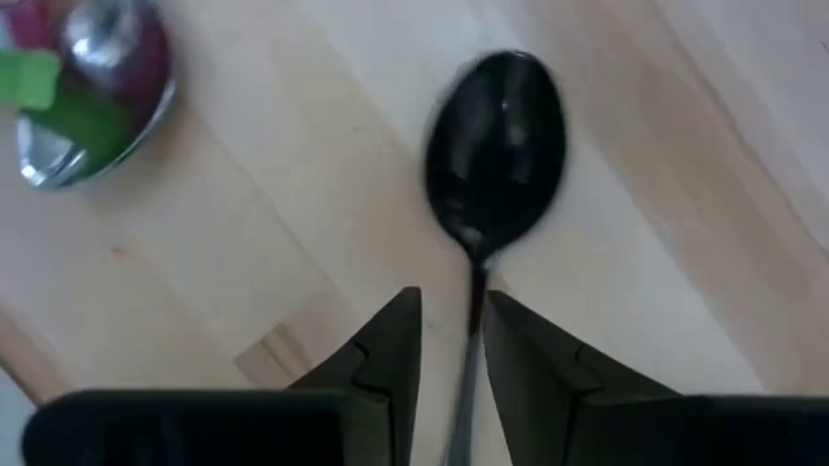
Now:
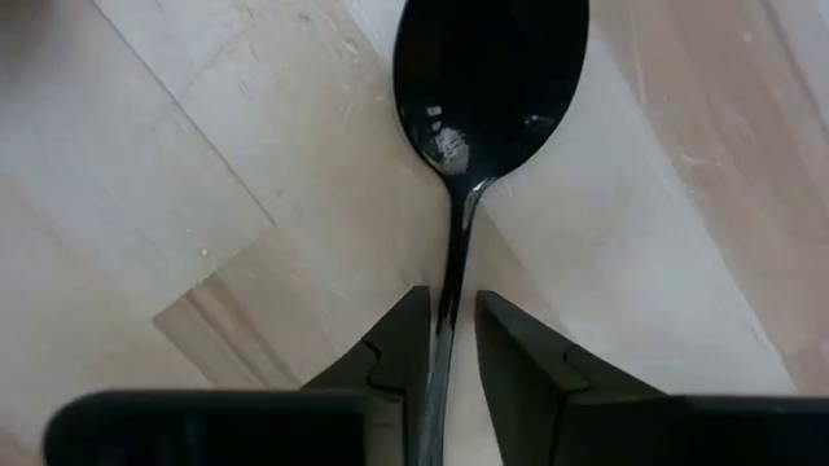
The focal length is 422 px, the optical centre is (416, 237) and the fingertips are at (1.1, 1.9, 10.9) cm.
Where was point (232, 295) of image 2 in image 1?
[295, 341]
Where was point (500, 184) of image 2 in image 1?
[512, 252]
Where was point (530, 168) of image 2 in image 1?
[536, 240]
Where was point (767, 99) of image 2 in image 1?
[732, 181]
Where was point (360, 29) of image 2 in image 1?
[398, 137]
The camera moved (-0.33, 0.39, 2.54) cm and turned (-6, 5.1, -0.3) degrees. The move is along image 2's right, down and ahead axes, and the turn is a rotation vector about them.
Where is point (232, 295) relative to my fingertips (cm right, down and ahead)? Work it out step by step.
Match in image 1: (295, 341)
Lens distortion: small
With the camera's turn undone = (295, 341) rotated by (6, -5.1, 0.3) degrees = (256, 297)
Shift in x = 256 - 232 = 24 px
Pixels from centre = 256 - 416 = -160 px
Depth = (focal length * move right - pixels from centre * move ahead) / shift = (422 * (-0.33) - (-160) * 2.54) / 24 = (-139.26 - (-406.4)) / 24 = 267.14 / 24 = 11.1 cm
Right of the camera = (x - centre x) * depth / focal length = (232 - 416) * 11.1 / 422 = -4.8 cm
Down from the camera = (y - centre y) * depth / focal length = (295 - 237) * 11.1 / 422 = 1.5 cm
Offset = (right, down, depth) - fingertips = (-4.8, 1.5, 11.1) - (1.1, 1.9, 10.9) = (-5.9, -0.4, 0.2) cm
If I closed now, would that point be between the fingertips? no
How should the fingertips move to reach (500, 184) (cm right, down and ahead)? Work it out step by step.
Match in image 1: (512, 252)
Lens distortion: small
With the camera's turn undone = (512, 252) rotated by (6, -5.1, 0.3) degrees = (473, 208)
Shift in x = 473 - 500 = -27 px
Pixels from centre = 473 - 416 = 57 px
Depth = (focal length * move right - pixels from centre * move ahead) / shift = (422 * (-0.33) - 57 * 2.54) / (-27) = (-139.26 - 144.78) / (-27) = -284.04 / (-27) = 10.5 cm
Right of the camera = (x - centre x) * depth / focal length = (500 - 416) * 10.5 / 422 = 2.1 cm
Down from the camera = (y - centre y) * depth / focal length = (184 - 237) * 10.5 / 422 = -1.3 cm
Offset = (right, down, depth) - fingertips = (2.1, -1.3, 10.5) - (1.1, 1.9, 10.9) = (1.0, -3.2, -0.4) cm
If I closed now, would that point be between the fingertips? no
